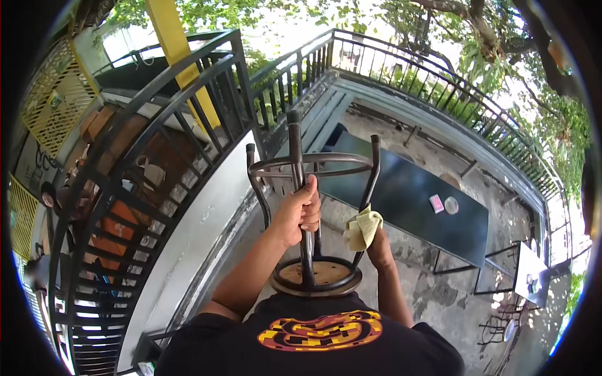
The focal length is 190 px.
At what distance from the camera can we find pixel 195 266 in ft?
3.50

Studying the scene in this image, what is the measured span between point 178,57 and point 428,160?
7.733ft

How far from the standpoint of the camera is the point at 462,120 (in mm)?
1510

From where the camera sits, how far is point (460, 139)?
5.198 feet

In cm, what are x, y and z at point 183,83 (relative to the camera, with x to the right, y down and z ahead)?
(-49.3, -45.4, 59.9)

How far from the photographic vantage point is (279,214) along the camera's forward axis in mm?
338

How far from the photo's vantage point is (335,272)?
19.93 inches

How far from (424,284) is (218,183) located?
1.79 metres

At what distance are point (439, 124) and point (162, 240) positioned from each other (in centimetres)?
256.6

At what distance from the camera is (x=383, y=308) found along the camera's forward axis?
42.2 centimetres

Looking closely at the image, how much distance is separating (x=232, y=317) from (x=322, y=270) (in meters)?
0.30

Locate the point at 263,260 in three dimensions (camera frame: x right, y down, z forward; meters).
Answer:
(-0.073, 0.132, 0.351)

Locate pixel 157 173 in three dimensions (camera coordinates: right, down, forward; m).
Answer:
(-0.985, -0.124, 1.039)

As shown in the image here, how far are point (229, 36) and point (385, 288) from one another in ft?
3.18

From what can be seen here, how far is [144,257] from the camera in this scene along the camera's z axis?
635 millimetres

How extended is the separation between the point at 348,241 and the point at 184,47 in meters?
0.85

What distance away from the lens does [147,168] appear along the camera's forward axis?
1132mm

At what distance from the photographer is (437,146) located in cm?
194.0
